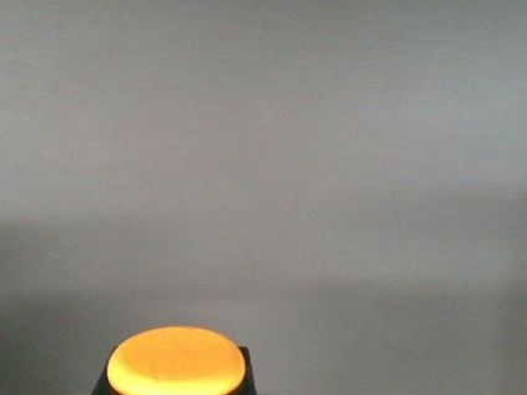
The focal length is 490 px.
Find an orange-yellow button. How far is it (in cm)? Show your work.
Pixel: (169, 366)
Edges: (108, 367), (245, 367)
Size in pixels = 245 - 108 = 137 px
Physical size: about 4.0 cm
Depth = focal length * physical size / size in pixels = 490 * 4.0 / 137 = 14.3 cm
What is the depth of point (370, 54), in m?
0.272
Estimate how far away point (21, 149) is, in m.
0.292
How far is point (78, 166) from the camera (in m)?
0.292
